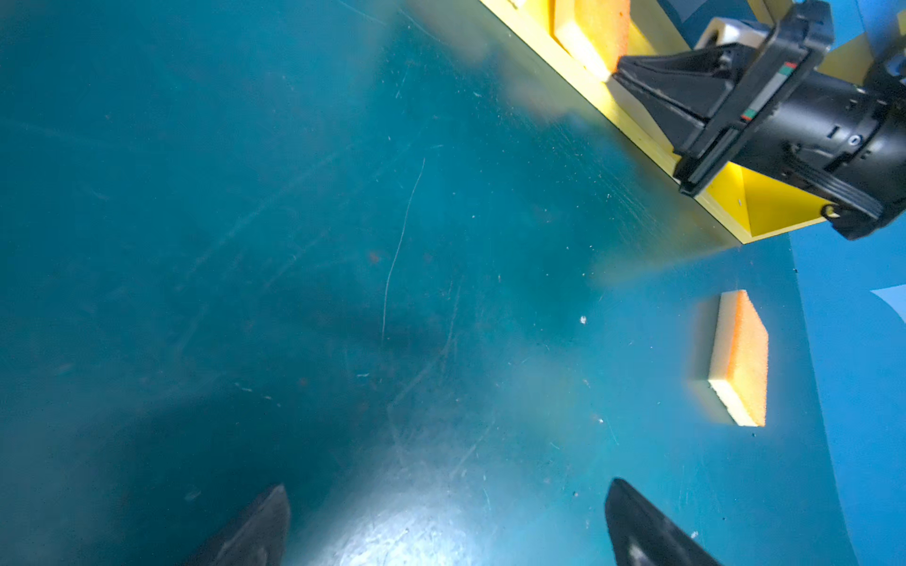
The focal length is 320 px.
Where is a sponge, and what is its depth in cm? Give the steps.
Location: (737, 378)
Endpoints: (736, 422), (741, 290)
Size in pixels = √((741 − 736)² + (422 − 290)²) = 132 px
True size ≈ 12.6 cm
Distance from the camera = focal length × true size / size in pixels = 320 × 12.6 / 132 = 30.5 cm
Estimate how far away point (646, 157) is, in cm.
30.2
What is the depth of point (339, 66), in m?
0.145
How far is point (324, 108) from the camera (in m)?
0.138
